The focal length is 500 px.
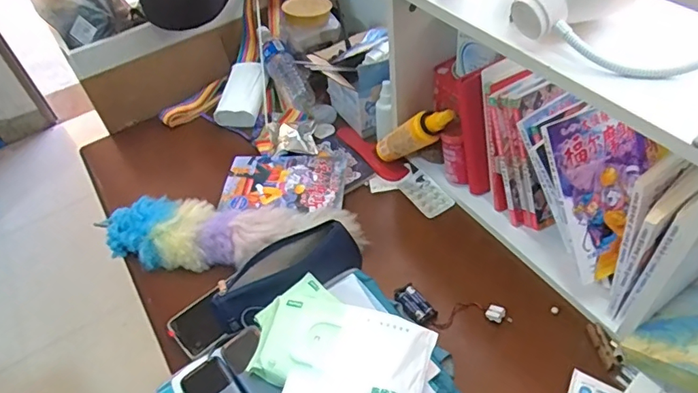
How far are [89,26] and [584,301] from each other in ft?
3.015

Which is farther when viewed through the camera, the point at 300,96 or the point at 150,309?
the point at 300,96

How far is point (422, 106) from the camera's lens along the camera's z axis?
85.6cm

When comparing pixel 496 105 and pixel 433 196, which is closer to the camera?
pixel 496 105

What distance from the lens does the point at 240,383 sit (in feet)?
1.866

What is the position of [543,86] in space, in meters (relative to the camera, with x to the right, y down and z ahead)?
(0.263, -0.149, 0.671)

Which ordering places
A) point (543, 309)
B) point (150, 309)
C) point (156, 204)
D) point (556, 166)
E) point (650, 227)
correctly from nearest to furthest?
point (650, 227), point (556, 166), point (543, 309), point (150, 309), point (156, 204)

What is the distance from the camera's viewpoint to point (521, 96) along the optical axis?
0.666 meters

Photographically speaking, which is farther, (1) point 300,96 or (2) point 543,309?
(1) point 300,96

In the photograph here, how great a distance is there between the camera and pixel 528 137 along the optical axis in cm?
66.9

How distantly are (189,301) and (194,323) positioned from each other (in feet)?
0.140

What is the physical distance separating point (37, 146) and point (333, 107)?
6.052 feet

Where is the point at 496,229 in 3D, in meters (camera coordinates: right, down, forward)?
(0.230, 0.051, 0.768)

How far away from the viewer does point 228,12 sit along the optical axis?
1007 mm

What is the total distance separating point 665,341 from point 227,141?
2.678ft

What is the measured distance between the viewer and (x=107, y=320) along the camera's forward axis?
165.9 cm

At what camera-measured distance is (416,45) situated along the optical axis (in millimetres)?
775

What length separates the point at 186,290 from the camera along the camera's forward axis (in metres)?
0.745

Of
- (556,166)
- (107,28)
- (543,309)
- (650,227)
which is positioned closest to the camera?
(650,227)

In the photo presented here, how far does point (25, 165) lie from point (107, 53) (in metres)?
1.565

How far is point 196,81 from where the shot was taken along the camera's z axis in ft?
3.559

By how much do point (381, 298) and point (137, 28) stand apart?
69.1 centimetres

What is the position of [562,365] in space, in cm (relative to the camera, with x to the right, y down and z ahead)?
(26.8, 21.2, 62.0)
